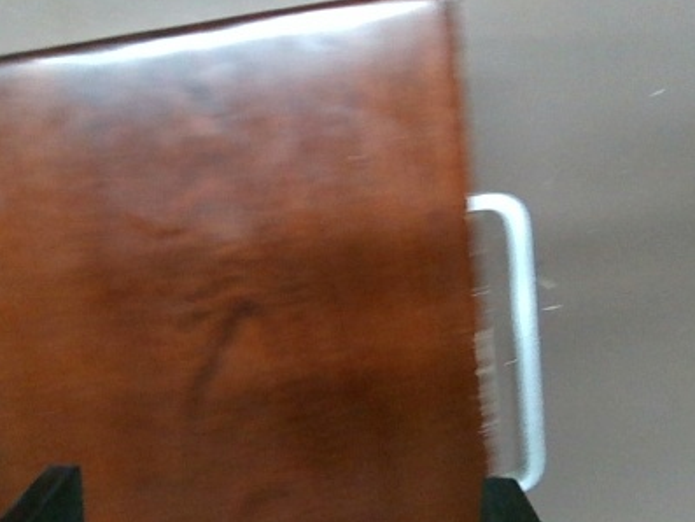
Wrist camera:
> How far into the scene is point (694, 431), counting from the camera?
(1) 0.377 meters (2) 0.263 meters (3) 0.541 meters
3
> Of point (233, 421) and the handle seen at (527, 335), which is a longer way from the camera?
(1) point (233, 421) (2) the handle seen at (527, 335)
2
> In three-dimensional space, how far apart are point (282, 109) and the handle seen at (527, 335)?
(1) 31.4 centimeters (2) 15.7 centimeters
1
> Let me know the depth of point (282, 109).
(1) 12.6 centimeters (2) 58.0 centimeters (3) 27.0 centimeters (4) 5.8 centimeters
3
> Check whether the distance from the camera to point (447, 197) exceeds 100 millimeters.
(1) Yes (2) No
1
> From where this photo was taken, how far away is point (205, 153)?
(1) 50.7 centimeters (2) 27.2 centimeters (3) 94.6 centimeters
2
